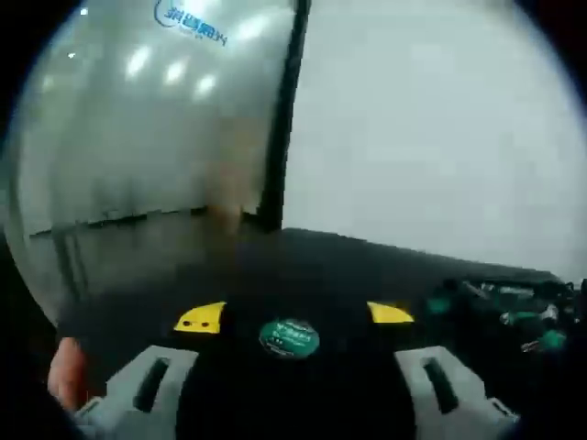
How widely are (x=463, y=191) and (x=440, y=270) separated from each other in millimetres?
297

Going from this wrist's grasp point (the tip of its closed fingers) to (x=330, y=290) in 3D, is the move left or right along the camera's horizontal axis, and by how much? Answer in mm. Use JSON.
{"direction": "right", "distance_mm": 49}

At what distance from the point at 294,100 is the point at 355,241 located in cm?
54.6

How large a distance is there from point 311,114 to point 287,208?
35.2cm

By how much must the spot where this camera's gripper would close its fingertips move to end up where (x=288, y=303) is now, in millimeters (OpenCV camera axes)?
(-8, 51, 94)

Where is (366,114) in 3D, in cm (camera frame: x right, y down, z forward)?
(22.4, -34.2, 53.5)

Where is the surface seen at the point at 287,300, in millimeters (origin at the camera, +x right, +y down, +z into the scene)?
(-12, 99, 225)

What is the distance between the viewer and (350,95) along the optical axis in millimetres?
545

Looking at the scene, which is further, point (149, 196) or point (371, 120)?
point (371, 120)

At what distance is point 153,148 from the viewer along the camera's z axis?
288 millimetres

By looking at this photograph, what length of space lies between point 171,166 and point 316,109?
50.5 cm

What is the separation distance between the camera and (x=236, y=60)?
1.264 feet

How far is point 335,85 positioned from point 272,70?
0.23 meters

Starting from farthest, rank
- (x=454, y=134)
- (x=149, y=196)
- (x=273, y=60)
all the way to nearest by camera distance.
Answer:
(x=273, y=60) → (x=454, y=134) → (x=149, y=196)

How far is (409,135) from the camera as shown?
0.49 meters

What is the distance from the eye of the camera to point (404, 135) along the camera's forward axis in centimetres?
49.6

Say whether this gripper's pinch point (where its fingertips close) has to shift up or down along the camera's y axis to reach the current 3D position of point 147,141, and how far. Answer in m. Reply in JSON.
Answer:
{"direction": "up", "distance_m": 0.202}

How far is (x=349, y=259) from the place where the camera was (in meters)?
0.39

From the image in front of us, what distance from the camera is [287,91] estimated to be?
610 mm

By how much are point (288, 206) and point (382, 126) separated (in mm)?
428

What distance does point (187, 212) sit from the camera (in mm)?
404

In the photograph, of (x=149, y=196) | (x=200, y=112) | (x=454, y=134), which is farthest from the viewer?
(x=454, y=134)

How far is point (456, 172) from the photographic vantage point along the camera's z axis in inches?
17.16

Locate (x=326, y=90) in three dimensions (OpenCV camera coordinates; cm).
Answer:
(10.3, -46.1, 57.7)

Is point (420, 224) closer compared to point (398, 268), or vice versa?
point (398, 268)

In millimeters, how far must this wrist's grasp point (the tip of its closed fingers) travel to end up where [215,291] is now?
150

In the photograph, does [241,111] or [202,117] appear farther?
[241,111]
